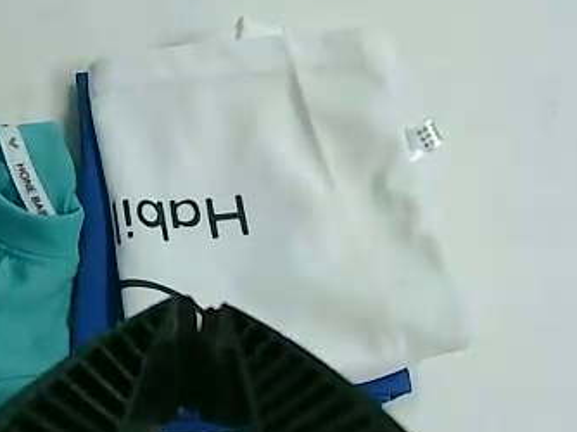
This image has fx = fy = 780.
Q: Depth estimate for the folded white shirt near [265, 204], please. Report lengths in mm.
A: 340mm.
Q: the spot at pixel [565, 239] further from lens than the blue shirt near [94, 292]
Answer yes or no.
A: Yes.
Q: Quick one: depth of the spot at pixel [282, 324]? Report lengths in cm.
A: 32.3cm.
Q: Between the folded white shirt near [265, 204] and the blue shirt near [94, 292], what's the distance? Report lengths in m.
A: 0.082m.
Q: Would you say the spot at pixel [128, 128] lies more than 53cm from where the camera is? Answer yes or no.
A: No.
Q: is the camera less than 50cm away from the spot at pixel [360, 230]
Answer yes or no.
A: Yes.
